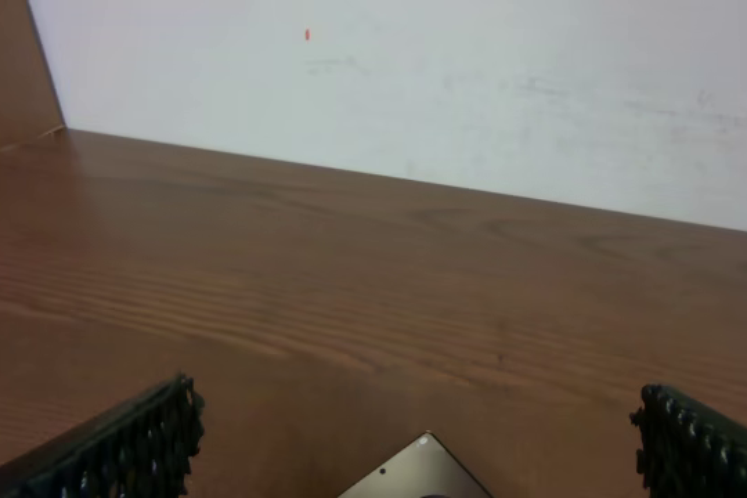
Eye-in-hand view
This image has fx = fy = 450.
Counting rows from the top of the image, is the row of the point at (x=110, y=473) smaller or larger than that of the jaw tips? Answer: larger
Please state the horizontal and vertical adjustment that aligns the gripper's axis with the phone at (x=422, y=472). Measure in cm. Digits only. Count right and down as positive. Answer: (-0.3, 14.8)
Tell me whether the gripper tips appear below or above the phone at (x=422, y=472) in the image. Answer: above
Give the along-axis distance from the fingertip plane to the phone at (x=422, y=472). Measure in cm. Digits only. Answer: 9.8
